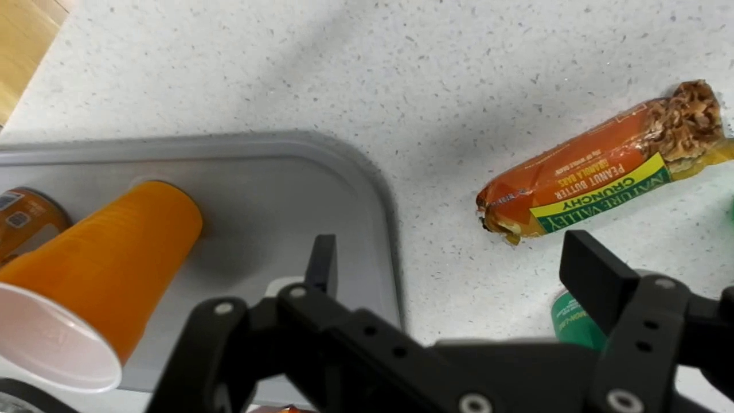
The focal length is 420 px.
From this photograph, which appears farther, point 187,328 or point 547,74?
point 547,74

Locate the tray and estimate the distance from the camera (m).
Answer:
(320,194), 0.283 m

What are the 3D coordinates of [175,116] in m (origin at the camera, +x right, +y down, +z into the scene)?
(-0.127, -0.055, 0.271)

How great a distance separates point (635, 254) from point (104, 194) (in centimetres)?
38.0

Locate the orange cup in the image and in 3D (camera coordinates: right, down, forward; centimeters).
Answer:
(114, 252), at (-14.6, 2.9, 23.9)

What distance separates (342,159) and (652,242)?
7.90 inches

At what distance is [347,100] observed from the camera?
9.58 inches

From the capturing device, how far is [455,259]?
11.78 inches

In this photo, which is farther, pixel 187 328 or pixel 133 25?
pixel 133 25

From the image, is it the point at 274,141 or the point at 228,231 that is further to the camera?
the point at 228,231

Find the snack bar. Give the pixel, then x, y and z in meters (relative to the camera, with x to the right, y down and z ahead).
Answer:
[590,166], at (0.112, -0.018, 0.213)

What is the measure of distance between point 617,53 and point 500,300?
18.5 centimetres

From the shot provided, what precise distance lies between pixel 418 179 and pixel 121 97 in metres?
0.199

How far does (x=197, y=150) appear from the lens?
26.3 centimetres

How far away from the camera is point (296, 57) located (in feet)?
0.767

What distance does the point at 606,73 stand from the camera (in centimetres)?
21.0

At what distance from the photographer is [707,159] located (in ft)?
0.676

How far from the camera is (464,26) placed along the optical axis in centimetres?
20.9

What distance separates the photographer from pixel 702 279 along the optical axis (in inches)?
10.69

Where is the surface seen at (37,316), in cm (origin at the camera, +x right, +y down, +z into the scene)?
(-20.7, 7.1, 26.0)
